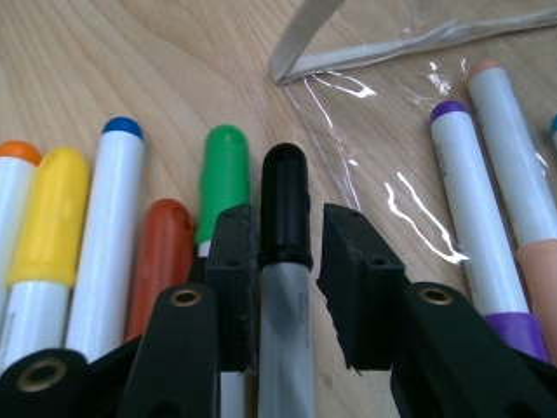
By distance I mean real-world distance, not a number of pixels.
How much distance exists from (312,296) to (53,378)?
85mm

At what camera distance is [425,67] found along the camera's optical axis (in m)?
0.19

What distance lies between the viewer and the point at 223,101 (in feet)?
0.52

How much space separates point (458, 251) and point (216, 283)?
107 millimetres

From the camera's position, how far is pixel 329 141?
0.513ft

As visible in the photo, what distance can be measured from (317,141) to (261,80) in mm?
39

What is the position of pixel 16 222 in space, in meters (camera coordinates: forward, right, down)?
(0.105, -0.076, 0.004)

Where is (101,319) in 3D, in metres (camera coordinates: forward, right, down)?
(0.097, -0.047, 0.029)

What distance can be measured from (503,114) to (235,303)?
0.14 metres

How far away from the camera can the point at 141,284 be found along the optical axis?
10.4cm

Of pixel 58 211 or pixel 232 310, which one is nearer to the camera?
pixel 232 310

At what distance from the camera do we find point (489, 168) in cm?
16.0

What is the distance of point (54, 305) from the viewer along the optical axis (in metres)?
0.10

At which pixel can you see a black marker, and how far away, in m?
(284, 216), 0.118 m

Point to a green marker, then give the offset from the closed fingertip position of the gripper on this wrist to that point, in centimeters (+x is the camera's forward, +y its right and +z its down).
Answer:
[223,178], offset (0.9, -2.0, -1.6)

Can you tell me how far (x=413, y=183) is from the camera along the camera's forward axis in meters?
0.15

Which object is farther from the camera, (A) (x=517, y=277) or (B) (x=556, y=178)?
(B) (x=556, y=178)

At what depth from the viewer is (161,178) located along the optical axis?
0.14 m

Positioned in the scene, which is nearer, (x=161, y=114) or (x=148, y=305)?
(x=148, y=305)
